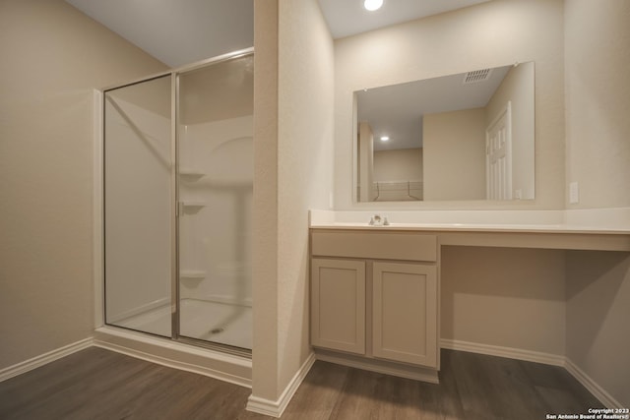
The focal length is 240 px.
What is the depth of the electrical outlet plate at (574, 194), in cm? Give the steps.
Endpoints: (573, 181), (573, 203)
Physical size ≈ 12.8 cm
Size in pixels = 203 - 181 = 22 px
Depth = focal length × physical size / size in pixels = 240 × 12.8 / 22 = 139.6 cm
